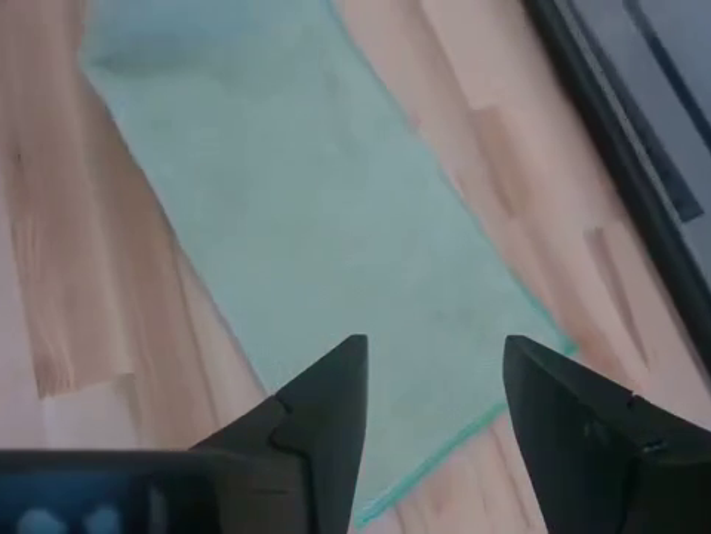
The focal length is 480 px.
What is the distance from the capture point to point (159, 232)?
11.48 inches

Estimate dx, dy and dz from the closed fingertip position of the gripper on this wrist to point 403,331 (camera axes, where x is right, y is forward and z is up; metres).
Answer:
(0.011, 0.189, -0.021)

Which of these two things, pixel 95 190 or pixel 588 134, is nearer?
pixel 95 190

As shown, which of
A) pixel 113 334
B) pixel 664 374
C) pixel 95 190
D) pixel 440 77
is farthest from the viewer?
pixel 440 77

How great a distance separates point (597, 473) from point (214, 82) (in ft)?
1.098

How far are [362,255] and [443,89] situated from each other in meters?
0.154

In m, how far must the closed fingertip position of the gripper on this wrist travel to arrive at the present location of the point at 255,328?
0.191

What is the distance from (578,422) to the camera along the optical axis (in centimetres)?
6.9

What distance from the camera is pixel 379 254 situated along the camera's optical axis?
311mm

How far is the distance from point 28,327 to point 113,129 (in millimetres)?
126

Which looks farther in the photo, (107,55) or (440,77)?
(440,77)

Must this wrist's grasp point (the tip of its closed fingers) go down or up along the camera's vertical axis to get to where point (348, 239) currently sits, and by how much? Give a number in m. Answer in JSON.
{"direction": "up", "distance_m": 0.037}

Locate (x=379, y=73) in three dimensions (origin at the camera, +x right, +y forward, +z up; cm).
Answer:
(1.9, 36.0, 14.5)

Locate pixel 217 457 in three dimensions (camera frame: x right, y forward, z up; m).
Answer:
(-0.010, 0.036, -0.014)

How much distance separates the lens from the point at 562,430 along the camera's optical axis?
74 mm

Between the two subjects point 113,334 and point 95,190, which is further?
point 95,190

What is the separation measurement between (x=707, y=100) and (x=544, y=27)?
5.593 feet

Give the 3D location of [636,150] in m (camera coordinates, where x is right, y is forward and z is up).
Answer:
(0.219, 0.358, 0.091)

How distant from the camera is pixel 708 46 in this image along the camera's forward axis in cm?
173.6

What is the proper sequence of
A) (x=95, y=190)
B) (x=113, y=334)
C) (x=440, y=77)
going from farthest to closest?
1. (x=440, y=77)
2. (x=95, y=190)
3. (x=113, y=334)

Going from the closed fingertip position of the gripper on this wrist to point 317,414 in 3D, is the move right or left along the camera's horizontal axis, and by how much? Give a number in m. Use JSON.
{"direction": "left", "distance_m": 0.024}

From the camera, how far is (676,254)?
0.334 m

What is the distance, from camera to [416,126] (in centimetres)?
34.9

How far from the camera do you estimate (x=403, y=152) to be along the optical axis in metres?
0.340

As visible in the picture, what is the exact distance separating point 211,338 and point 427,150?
0.635ft

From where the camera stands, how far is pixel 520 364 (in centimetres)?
9.1

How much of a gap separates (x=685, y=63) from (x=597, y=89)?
1.768 meters
